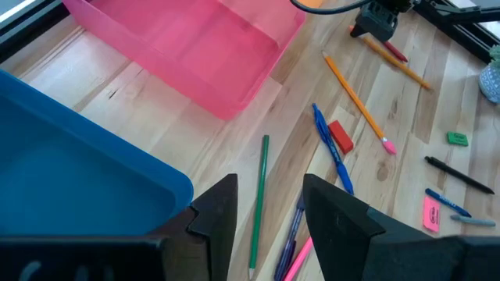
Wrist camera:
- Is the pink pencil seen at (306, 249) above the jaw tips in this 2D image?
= no
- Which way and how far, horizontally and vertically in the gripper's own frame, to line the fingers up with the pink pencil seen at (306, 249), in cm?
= 5.6 right / 17.0 down
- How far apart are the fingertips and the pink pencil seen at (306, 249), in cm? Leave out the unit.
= 23.1
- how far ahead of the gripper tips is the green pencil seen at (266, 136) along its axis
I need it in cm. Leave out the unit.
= 22.4
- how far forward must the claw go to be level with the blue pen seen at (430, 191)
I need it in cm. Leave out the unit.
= 24.8
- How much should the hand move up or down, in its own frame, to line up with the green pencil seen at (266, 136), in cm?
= 5.3 down
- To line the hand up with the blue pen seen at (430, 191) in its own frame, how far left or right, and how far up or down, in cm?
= 26.9 right / 15.1 down
